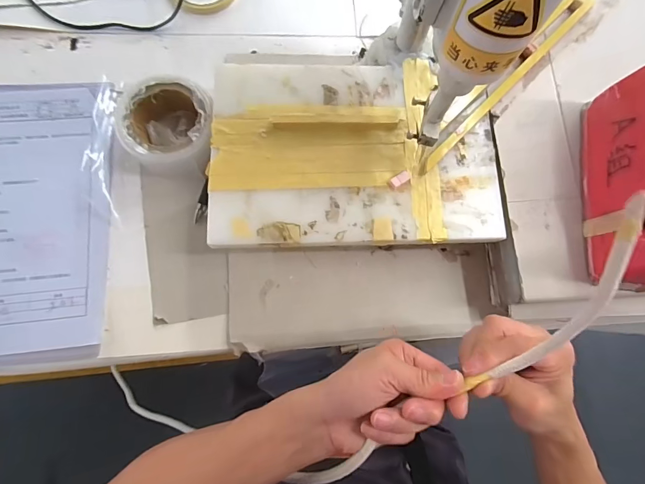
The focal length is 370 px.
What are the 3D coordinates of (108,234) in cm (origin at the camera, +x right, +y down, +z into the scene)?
(-23.4, -0.8, 42.1)

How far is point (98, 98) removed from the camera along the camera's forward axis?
44.7 centimetres

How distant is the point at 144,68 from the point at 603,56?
1.797 ft

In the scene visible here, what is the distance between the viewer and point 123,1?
47.6 centimetres

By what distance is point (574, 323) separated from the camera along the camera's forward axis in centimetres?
24.0

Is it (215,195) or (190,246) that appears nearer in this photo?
(215,195)

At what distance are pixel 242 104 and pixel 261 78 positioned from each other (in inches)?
1.39

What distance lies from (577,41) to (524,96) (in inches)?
4.25

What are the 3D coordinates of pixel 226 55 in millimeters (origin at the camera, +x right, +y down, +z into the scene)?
(-118, -232, 467)

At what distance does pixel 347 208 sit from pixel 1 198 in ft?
1.25

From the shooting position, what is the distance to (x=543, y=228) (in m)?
0.37

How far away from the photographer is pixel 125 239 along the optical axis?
419 mm

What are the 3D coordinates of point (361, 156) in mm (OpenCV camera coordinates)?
(42, -89, 381)

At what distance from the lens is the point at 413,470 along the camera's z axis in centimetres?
44.5

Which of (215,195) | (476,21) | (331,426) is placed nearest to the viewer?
(476,21)

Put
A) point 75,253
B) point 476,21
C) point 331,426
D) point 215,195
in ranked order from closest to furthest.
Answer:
point 476,21 < point 331,426 < point 215,195 < point 75,253

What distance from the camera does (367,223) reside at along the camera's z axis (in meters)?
0.37

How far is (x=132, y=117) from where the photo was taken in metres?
0.41

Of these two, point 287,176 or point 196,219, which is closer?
point 287,176

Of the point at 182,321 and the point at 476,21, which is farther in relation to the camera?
the point at 182,321

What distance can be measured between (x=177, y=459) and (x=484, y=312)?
0.34 meters

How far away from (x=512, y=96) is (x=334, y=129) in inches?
8.06

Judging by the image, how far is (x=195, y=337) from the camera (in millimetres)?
398
